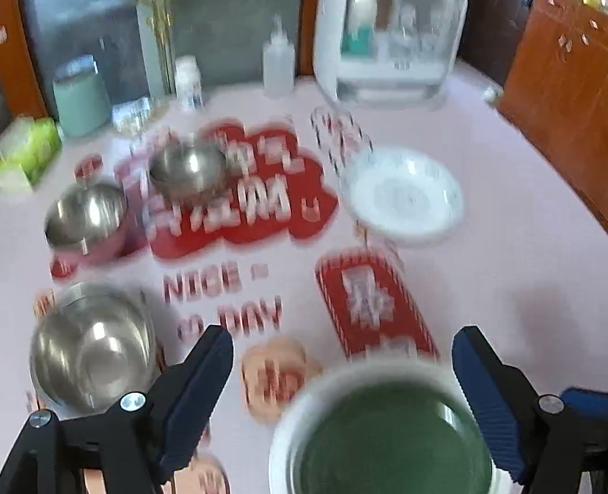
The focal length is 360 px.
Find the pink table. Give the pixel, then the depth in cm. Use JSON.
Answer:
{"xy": [512, 252], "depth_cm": 43.6}

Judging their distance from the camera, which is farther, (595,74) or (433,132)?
(595,74)

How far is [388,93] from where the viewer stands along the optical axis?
626 mm

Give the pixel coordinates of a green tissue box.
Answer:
[27,148]

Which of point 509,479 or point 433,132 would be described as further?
point 433,132

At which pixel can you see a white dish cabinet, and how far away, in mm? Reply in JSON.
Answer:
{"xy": [386, 34], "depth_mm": 556}

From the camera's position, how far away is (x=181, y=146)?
0.466 m

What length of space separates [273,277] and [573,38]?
6.881 ft

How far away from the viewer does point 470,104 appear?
705 millimetres

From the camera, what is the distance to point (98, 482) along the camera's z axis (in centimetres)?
24.6

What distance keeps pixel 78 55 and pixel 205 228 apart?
53.5 cm

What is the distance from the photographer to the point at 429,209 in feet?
1.551

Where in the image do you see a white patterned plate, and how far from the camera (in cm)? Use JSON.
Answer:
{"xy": [405, 194], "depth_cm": 48.9}

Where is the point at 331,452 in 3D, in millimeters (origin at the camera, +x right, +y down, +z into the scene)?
(21, 185, 280)

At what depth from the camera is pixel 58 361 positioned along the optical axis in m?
0.298

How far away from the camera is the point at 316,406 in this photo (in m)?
0.298

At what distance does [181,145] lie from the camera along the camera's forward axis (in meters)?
0.466

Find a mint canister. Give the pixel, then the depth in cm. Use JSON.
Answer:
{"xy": [79, 97], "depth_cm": 51.9}

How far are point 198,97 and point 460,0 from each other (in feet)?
1.723

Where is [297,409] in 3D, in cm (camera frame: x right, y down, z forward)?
(-0.8, 14.6, 29.6)

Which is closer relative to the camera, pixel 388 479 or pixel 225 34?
pixel 388 479

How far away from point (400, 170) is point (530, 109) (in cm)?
195.4
